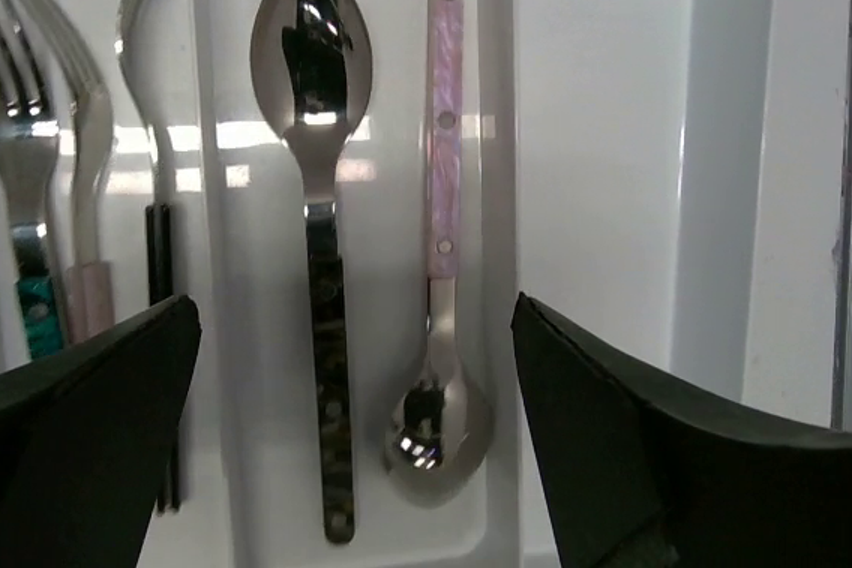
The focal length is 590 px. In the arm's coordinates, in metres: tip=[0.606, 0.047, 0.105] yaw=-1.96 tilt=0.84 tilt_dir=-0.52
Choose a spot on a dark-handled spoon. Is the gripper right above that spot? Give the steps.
Dark-handled spoon: at (321, 251)
Spot straight below the gripper: (337, 278)
Offset right in the image: about -0.006 m
Offset up in the image: about 0.010 m
Image right, in the arm's axes = (cos(yaw), sin(yaw)) = (cos(-1.96), sin(-1.96)) = (-0.379, -0.925)
Image up, in the arm's axes = (-sin(yaw), cos(yaw)) = (0.925, -0.379)
Move = offset right * image right + offset up * image up = -0.006 * (-0.379, -0.925) + 0.010 * (0.925, -0.379) = (0.012, 0.002) m
Target = tip + move = (0.606, 0.047) + (0.012, 0.002) = (0.618, 0.049) m
Length of the move = sqrt(0.012^2 + 0.002^2) = 0.012 m
Lined up (within 0.02 m)? 0.012 < 0.02, so yes
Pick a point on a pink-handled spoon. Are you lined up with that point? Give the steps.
Pink-handled spoon: at (441, 221)
Spot straight below the gripper: (337, 278)
Offset right in the image: about 0.040 m
Offset up in the image: about 0.021 m
Image right, in the arm's axes = (cos(yaw), sin(yaw)) = (cos(-1.96), sin(-1.96)) = (-0.379, -0.925)
Image up, in the arm's axes = (-sin(yaw), cos(yaw)) = (0.925, -0.379)
Move = offset right * image right + offset up * image up = 0.040 * (-0.379, -0.925) + 0.021 * (0.925, -0.379) = (0.004, -0.045) m
Target = tip + move = (0.606, 0.047) + (0.004, -0.045) = (0.610, 0.002) m
Length of the move = sqrt(0.004^2 + (-0.045)^2) = 0.045 m
Lined up (within 0.02 m)? 0.045 >= 0.02, so no
